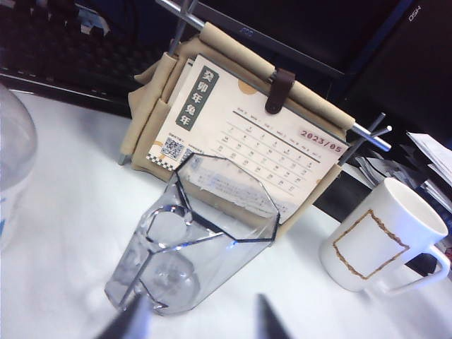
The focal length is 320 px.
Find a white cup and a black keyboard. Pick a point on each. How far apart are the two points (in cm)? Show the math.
White cup: pixel (375, 241), depth ≈ 34.8 cm
Black keyboard: pixel (63, 63), depth ≈ 36.2 cm
Gap in the image plane ≈ 39.7 cm
Depth gap = 36.2 − 34.8 = 1.4 cm
Total distance = √(gap in the image plane² + depth gap²) = √(39.7² + 1.4²) = 39.7 cm
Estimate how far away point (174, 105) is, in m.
0.30
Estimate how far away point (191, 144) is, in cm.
31.7
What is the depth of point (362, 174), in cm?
74.9
